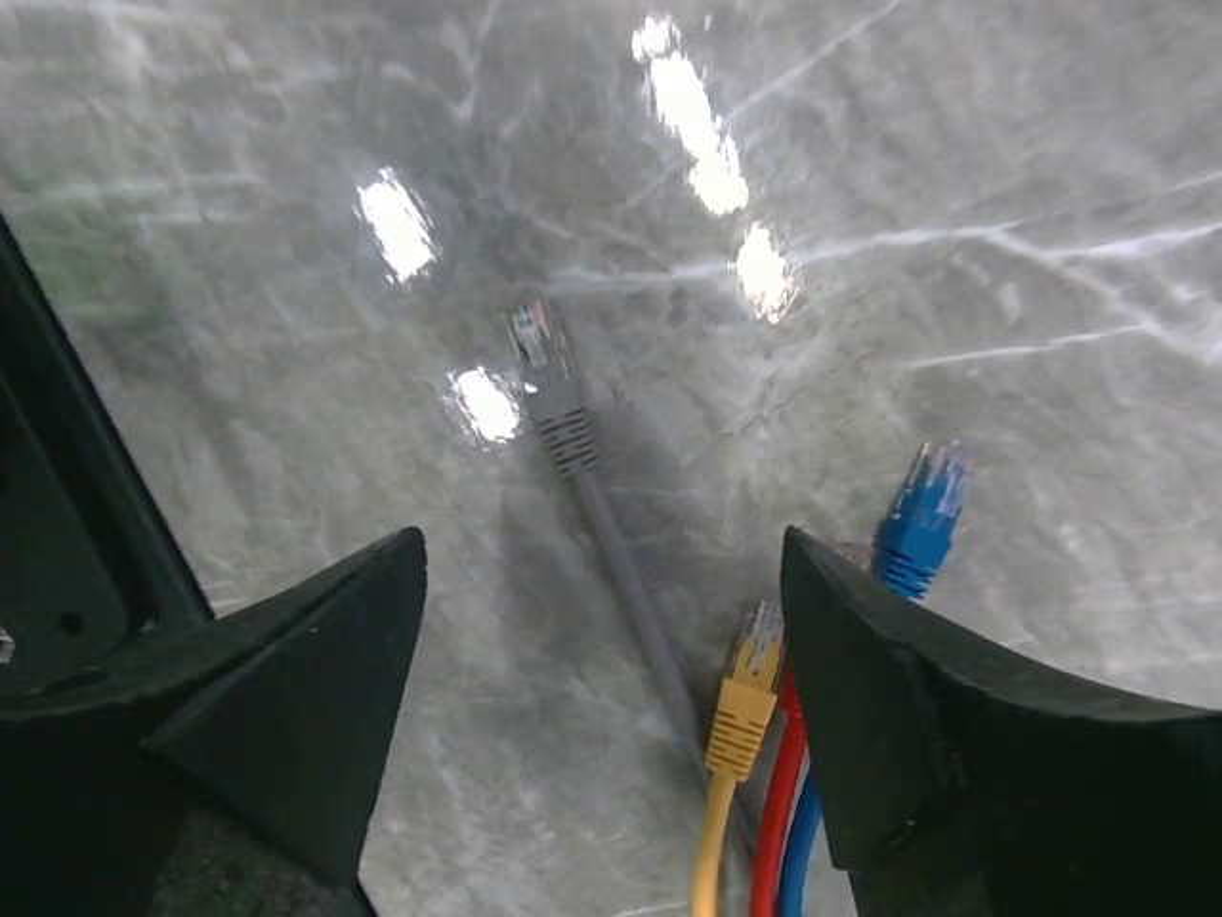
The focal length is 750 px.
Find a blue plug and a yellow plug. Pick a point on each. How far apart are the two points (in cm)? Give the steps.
Blue plug: at (919, 526), depth ≈ 17.4 cm
Yellow plug: at (749, 688), depth ≈ 18.0 cm
Difference in the image plane ≈ 5.5 cm
Depth difference = 18.0 − 17.4 = 0.6 cm
Straight-line distance = √(difference in the image plane² + depth difference²) = √(5.5² + 0.6²) = 5.5 cm
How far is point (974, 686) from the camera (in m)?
0.071
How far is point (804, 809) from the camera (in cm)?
18.5
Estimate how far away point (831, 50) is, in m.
0.175
